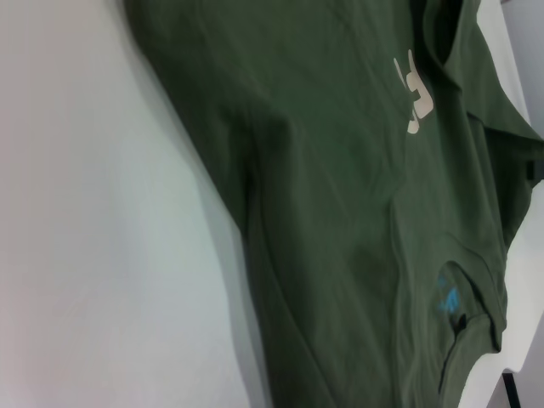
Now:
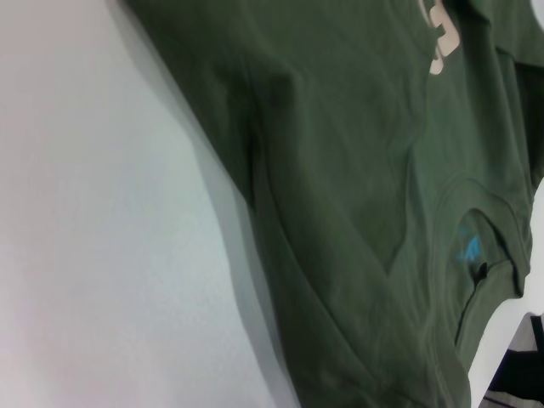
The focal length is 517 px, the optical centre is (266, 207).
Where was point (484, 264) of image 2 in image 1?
[464, 316]
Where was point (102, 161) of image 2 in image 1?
[112, 189]
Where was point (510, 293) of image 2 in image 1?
[488, 348]
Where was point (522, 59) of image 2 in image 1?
[490, 124]
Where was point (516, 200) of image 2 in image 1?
[490, 256]
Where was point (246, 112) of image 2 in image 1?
[244, 152]
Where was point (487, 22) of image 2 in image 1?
[459, 89]
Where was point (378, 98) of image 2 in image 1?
[362, 150]
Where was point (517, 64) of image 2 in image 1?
[486, 129]
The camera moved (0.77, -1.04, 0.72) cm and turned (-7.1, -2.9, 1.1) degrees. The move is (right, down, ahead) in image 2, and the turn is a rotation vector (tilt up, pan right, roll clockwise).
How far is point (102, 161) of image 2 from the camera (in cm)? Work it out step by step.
Same point in image 1: (112, 189)
Lens distortion: small
Corrected for the turn = (112, 189) rotated by (7.1, 2.9, -1.1) degrees = (138, 128)
Parallax in x = 138 - 102 = 36 px
Pixels from centre = 138 - 266 = -128 px
Depth = (focal length * move right - pixels from centre * move ahead) / parallax = (517 * 0.77 - (-128) * 0.72) / 36 = (398.09 - (-92.16)) / 36 = 490.25 / 36 = 13.6 cm
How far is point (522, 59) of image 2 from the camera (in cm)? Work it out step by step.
Same point in image 1: (490, 124)
Lens distortion: small
Corrected for the turn = (490, 124) rotated by (7.1, 2.9, -1.1) degrees = (527, 49)
Parallax in y = 49 - 59 = -10 px
Pixels from centre = 49 - 207 = -158 px
Depth = (focal length * move down - pixels from centre * move ahead) / parallax = (517 * (-1.04) - (-158) * 0.72) / (-10) = (-537.68 - (-113.76)) / (-10) = -423.92 / (-10) = 42.4 cm
